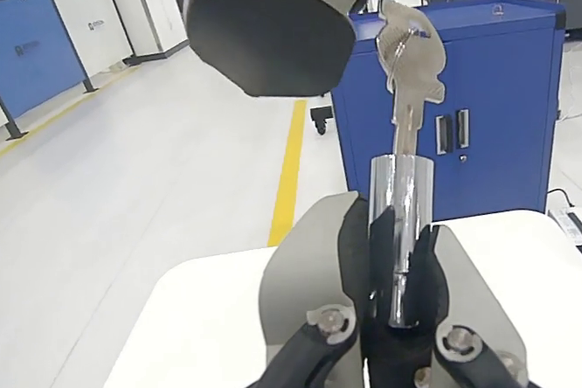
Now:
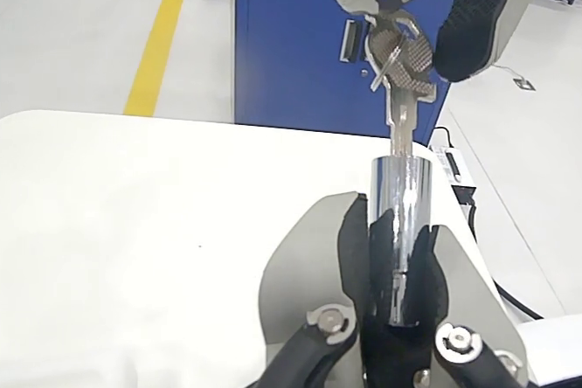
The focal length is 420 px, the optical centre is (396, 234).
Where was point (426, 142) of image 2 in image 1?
[541, 207]
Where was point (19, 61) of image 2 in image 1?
[186, 224]
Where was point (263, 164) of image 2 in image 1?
hidden
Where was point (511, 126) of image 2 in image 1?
out of view
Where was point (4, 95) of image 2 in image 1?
[177, 253]
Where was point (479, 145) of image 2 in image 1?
out of view
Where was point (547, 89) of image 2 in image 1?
out of view
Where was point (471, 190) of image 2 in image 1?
out of view
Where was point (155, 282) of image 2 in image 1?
out of view
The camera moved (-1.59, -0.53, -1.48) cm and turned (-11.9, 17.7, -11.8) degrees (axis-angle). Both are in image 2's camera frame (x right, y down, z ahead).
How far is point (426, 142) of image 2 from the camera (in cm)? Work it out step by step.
Same point in image 1: (541, 207)
Lens distortion: small
Corrected for the turn = (541, 207) rotated by (11.9, -17.7, 11.8) degrees = (420, 138)
Shift in x = 420 - 426 = -6 px, too small to triangulate
Depth by eye ≈ 144.0 cm
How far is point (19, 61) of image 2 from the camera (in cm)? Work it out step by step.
Same point in image 1: (186, 224)
Lens distortion: too large to triangulate
Depth by eye ≈ 150.8 cm
